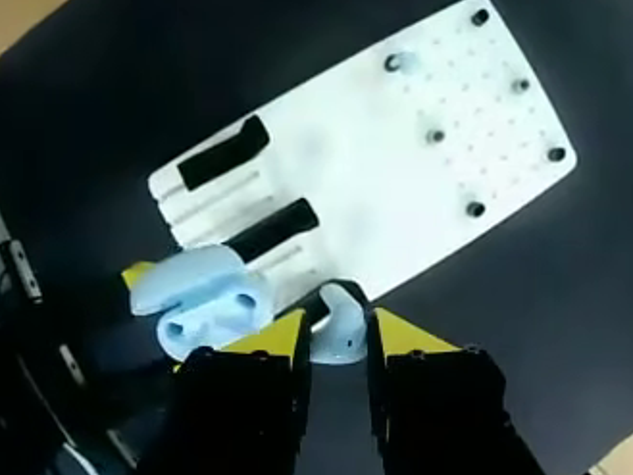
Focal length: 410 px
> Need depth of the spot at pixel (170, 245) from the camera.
29.7cm.
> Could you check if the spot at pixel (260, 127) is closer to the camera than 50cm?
Yes.
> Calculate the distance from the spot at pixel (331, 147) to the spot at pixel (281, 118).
4.1cm.
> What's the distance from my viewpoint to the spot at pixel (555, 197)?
28.2cm.
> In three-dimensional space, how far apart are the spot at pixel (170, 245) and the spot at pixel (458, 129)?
23.1cm.
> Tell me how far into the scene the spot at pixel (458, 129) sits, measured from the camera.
27.4cm.
